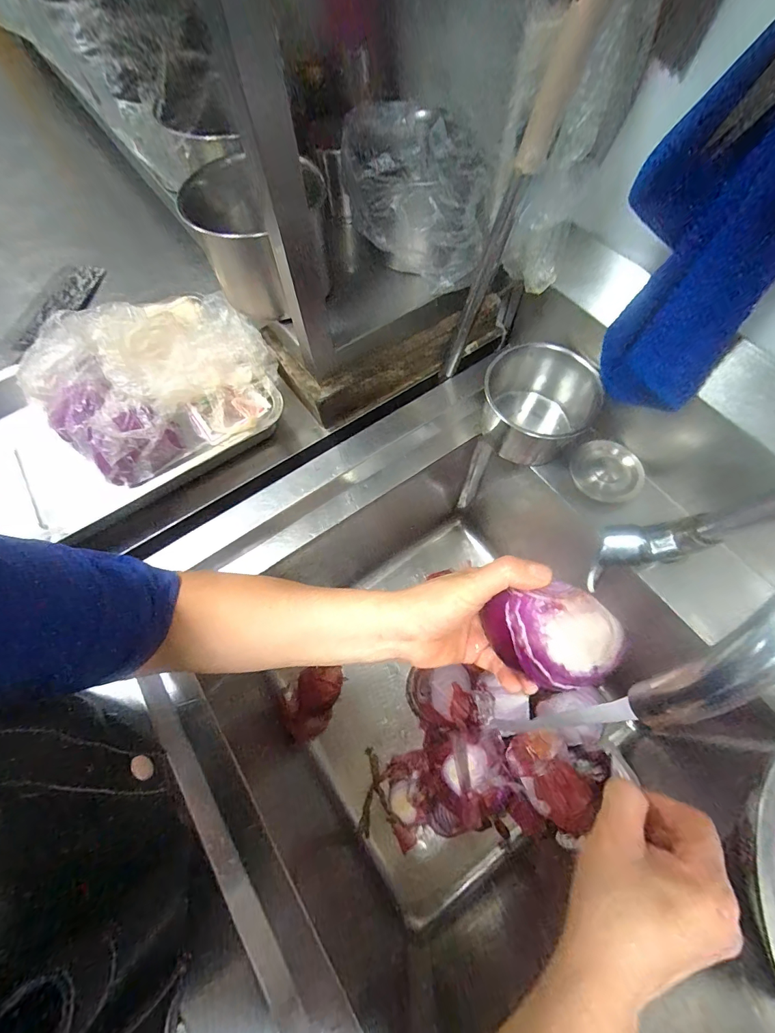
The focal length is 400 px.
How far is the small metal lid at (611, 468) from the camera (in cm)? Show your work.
Opposite edges: (569, 471), (644, 471)
Physical size: about 9.1 cm
Apparent size = 644 - 569 = 75 px
Distance = focal length * physical size / apparent size = 400 * 9.1 / 75 = 48.5 cm
